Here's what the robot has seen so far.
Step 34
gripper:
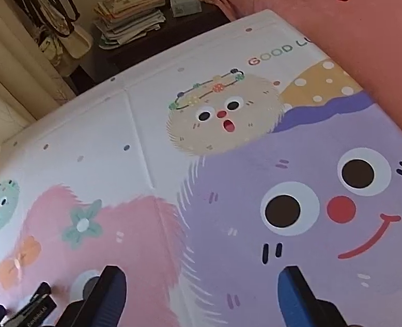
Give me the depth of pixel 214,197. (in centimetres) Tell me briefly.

38.1 centimeters, roughly.

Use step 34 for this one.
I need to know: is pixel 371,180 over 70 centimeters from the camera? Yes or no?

No

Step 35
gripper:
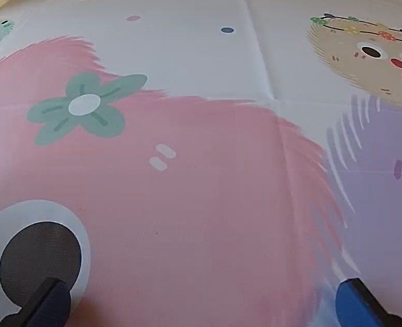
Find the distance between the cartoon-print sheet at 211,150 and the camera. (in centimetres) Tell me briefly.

16.2 centimeters from the camera.

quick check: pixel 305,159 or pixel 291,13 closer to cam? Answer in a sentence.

The nearer one is pixel 305,159.

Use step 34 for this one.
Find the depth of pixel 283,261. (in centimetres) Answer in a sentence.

The camera is 31.1 centimeters from pixel 283,261.

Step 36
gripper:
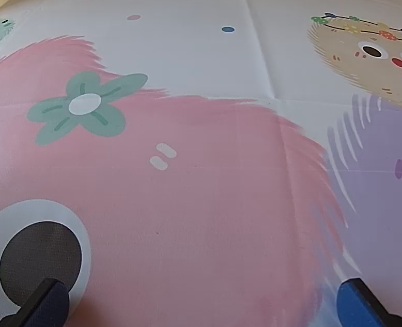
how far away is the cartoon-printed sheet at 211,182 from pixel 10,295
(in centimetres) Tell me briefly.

Around 10.6 centimeters.

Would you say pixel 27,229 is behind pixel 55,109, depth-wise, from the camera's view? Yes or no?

No

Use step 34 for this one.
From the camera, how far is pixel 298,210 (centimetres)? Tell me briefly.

Around 34.0 centimeters.

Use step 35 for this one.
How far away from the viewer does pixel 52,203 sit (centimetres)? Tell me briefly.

About 14.1 centimeters.

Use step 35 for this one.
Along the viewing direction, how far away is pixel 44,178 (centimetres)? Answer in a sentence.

I'd say 15.0 centimeters.

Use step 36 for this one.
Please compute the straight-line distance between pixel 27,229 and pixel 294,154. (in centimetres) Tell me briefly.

Just about 13.8 centimeters.

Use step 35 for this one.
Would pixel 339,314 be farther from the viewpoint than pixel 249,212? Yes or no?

No

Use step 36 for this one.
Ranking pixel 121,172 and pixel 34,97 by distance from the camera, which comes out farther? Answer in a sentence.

Pixel 34,97, it's more distant.

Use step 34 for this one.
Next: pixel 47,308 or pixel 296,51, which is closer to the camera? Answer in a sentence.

I'd say pixel 47,308.

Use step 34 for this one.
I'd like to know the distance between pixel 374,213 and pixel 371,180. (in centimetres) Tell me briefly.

About 4.3 centimeters.

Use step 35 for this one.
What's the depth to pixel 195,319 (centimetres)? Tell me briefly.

Roughly 10.7 centimeters from the viewpoint.

